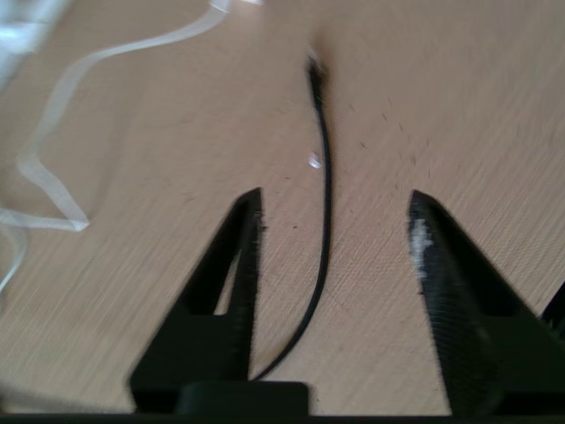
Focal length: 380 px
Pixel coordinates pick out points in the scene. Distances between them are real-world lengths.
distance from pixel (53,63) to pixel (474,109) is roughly 32.8 cm
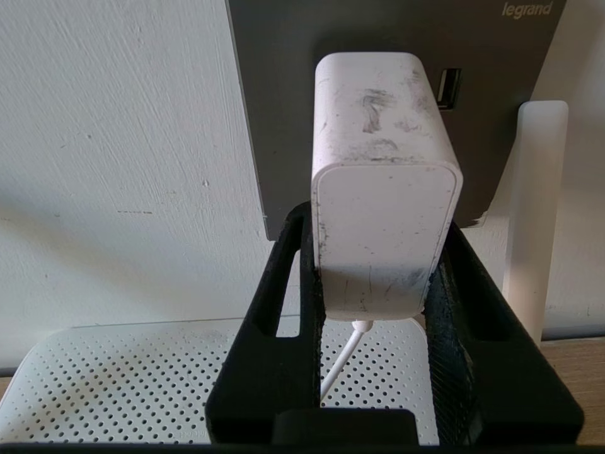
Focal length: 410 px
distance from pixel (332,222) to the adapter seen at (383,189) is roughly 1.4 cm
